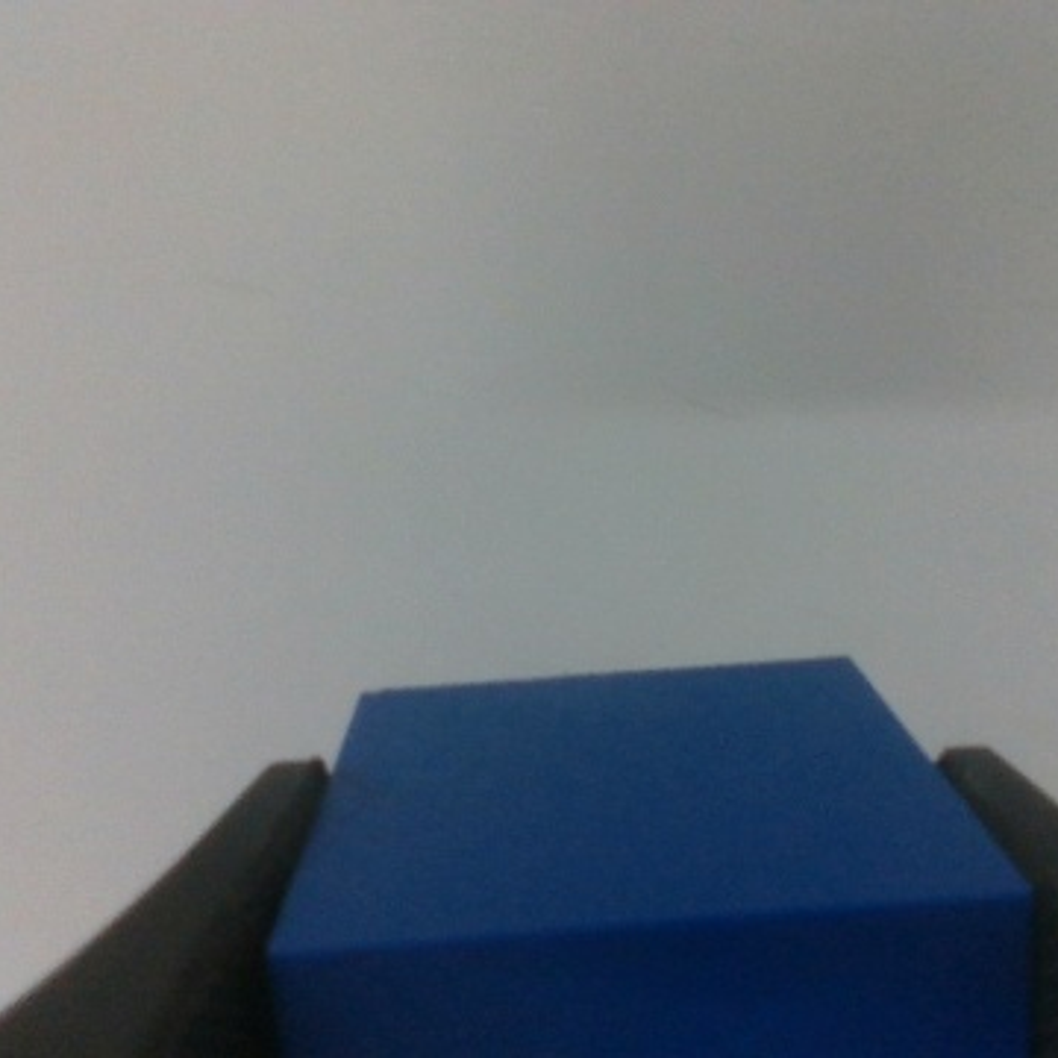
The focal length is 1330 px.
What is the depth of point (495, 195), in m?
0.214
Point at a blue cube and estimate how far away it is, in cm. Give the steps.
Location: (645, 862)
Edge pixels: (304, 858), (1003, 858)
Span in the image = 1003 − 304 = 699 px
Physical span ≈ 5.4 cm
Distance = focal length × physical span / span in the image = 1330 × 5.4 / 699 = 10.3 cm
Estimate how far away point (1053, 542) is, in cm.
22.9
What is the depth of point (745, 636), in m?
0.230
